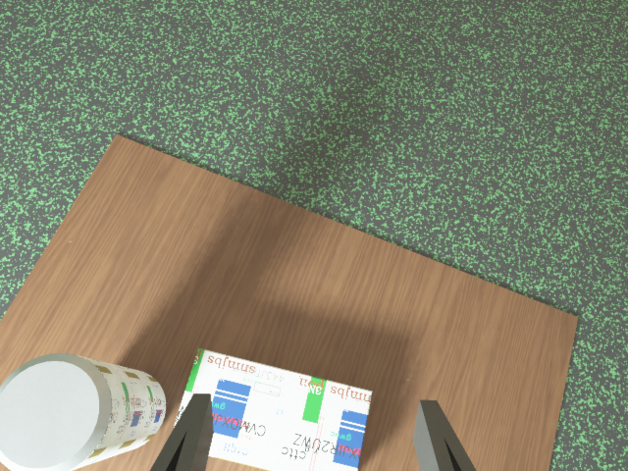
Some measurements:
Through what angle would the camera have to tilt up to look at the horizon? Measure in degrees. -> 70°
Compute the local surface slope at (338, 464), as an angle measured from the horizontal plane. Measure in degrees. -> 0°
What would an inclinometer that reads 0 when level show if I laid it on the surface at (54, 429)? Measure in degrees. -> 0°
